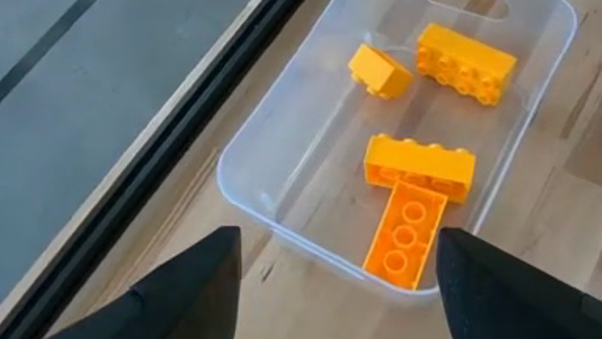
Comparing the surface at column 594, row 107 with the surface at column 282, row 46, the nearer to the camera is the surface at column 594, row 107.
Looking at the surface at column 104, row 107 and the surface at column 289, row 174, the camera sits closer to the surface at column 289, row 174.
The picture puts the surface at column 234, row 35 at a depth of 41 cm.
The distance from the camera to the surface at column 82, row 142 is 151 cm.
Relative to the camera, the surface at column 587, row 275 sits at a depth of 29 cm.
